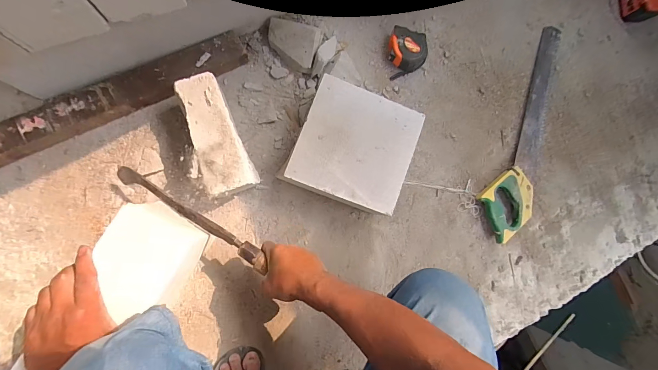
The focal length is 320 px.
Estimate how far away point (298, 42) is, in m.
0.588
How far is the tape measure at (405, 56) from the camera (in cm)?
68.0
